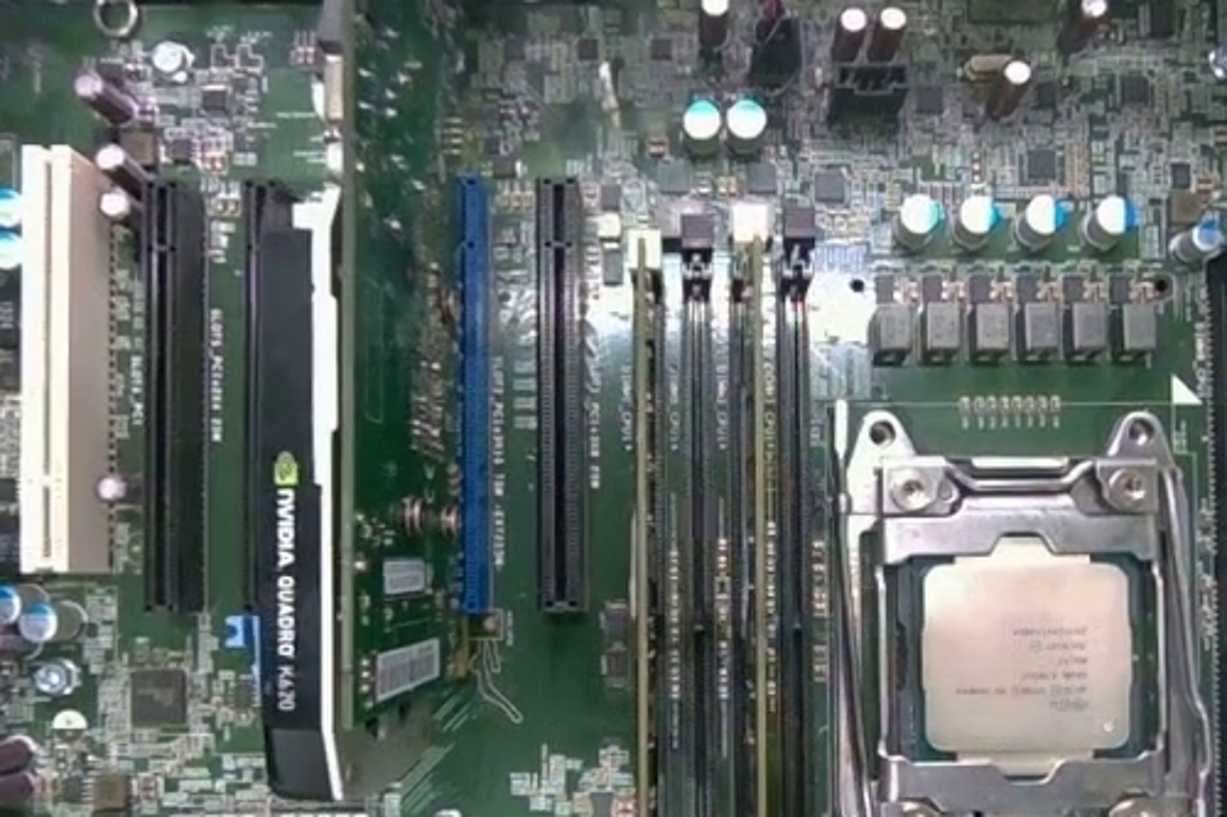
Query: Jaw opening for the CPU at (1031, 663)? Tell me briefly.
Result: The CPU at (1031, 663): about 4.4 centimeters.
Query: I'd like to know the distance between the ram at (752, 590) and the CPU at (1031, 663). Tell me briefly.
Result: Looks like 6.0 centimeters.
